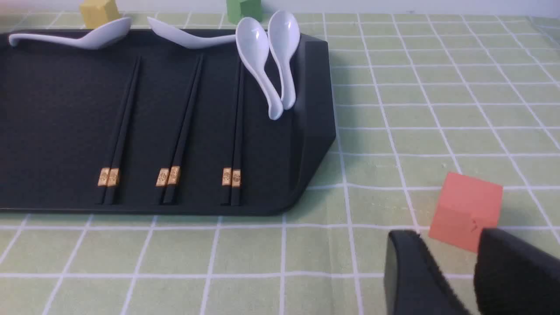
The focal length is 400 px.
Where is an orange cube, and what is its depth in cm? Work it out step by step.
Pixel: (466, 209)
Endpoints: (456, 246), (478, 178)
Span in the image = sqrt((478 - 456)^2 + (246 - 178)^2) = 71 px
Actual span ≈ 5.1 cm
Depth = focal length * actual span / span in the image = 400 * 5.1 / 71 = 28.7 cm
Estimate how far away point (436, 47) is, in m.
0.503
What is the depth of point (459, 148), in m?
0.363
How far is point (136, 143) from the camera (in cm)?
36.7
